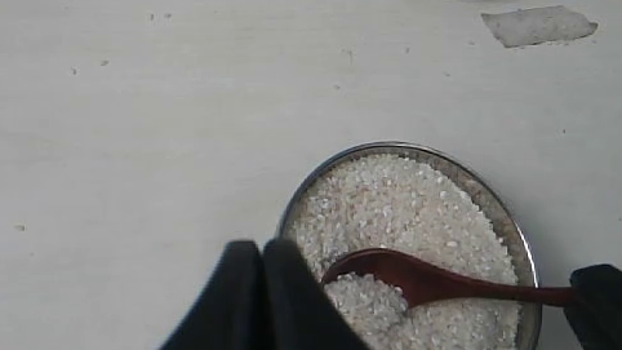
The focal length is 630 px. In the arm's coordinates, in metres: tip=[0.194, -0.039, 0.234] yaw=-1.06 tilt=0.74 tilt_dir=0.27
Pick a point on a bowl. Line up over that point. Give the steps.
Bowl: at (466, 180)
Where the gripper would land: (155, 331)
Offset right in the picture ~ 0.162 m
Offset up in the picture ~ 0.080 m
Picture right, in the arm's axes = (cos(yaw), sin(yaw)) = (cos(-1.06), sin(-1.06)) = (0.489, -0.872)
Picture up, in the arm's axes = (-sin(yaw), cos(yaw)) = (0.872, 0.489)
Move = offset right * picture right + offset up * picture up = 0.162 * (0.489, -0.872) + 0.080 * (0.872, 0.489) = (0.149, -0.102) m
New position = tip + move = (0.194, -0.039) + (0.149, -0.102) = (0.343, -0.141) m
Distance to move = sqrt(0.149**2 + (-0.102)**2) = 0.181 m
Lined up to begin with (within 0.02 m)? 0.181 >= 0.02, so no
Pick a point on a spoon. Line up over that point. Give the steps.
Spoon: at (426, 283)
Where the gripper would land: (155, 331)
Offset right in the picture ~ 0.131 m
Offset up in the picture ~ 0.024 m
Picture right, in the arm's axes = (cos(yaw), sin(yaw)) = (cos(-1.06), sin(-1.06)) = (0.489, -0.872)
Picture up, in the arm's axes = (-sin(yaw), cos(yaw)) = (0.872, 0.489)
Move = offset right * picture right + offset up * picture up = 0.131 * (0.489, -0.872) + 0.024 * (0.872, 0.489) = (0.085, -0.102) m
New position = tip + move = (0.194, -0.039) + (0.085, -0.102) = (0.279, -0.141) m
Distance to move = sqrt(0.085**2 + (-0.102)**2) = 0.133 m
Lined up to begin with (within 0.02 m)? 0.133 >= 0.02, so no
